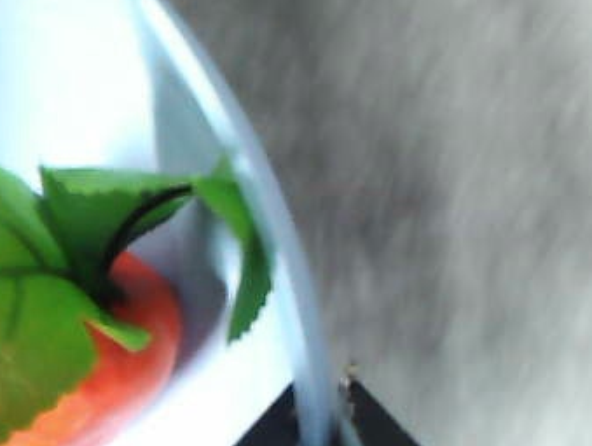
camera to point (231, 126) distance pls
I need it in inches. About 4.2 in.
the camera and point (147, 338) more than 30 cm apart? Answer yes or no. No.
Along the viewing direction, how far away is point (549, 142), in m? About 0.166 m.
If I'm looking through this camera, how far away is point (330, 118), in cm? About 19.5 cm.
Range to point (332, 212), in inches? About 7.7 in.
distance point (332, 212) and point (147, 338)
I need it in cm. About 7.1 cm.
